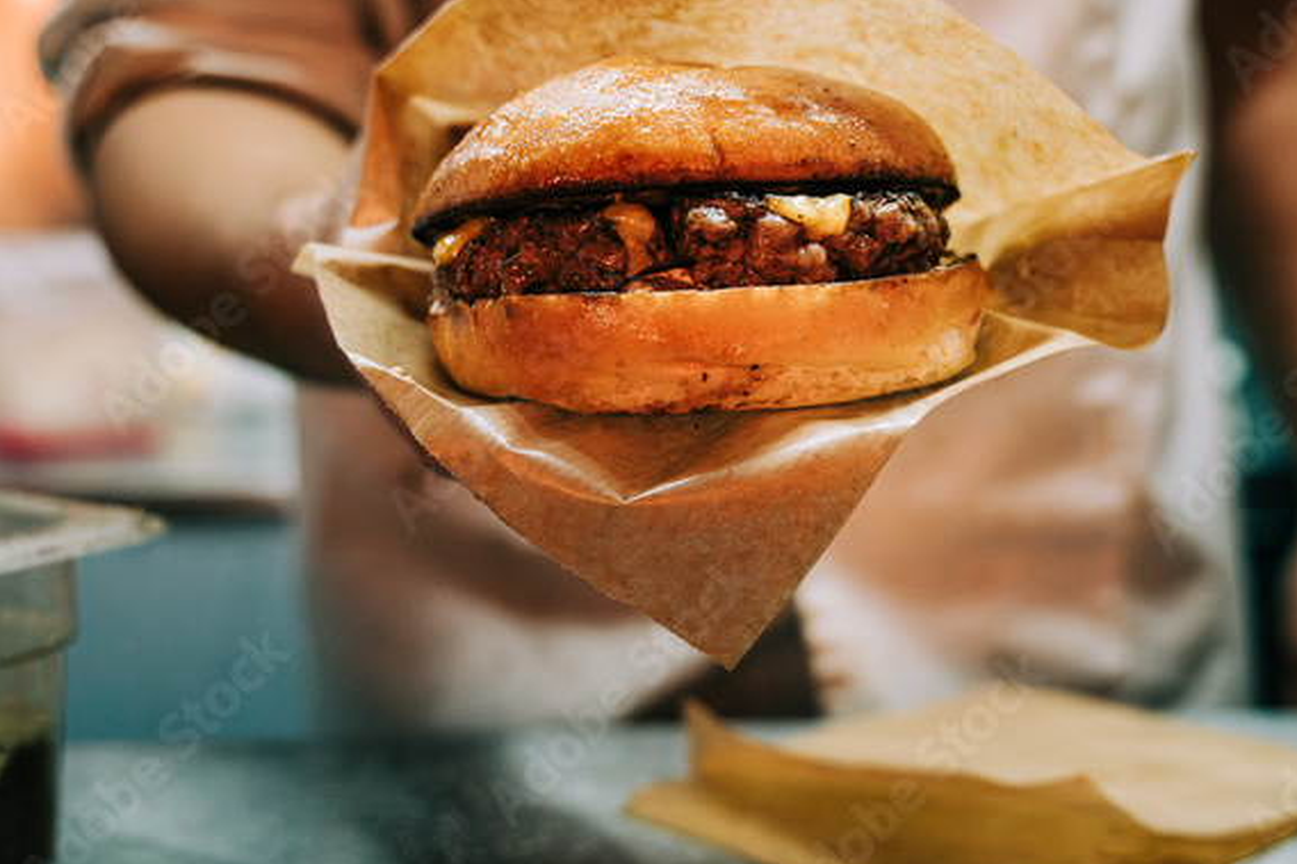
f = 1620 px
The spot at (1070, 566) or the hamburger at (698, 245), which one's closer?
The hamburger at (698, 245) is in front.
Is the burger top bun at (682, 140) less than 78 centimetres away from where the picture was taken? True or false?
True.
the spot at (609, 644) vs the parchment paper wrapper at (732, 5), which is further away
I think the spot at (609, 644).
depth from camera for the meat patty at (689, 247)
The camera is 33.1 centimetres from the meat patty at (689, 247).
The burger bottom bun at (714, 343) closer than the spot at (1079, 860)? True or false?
True.
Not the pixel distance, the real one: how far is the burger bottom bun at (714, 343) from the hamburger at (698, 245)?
About 2.2 centimetres.
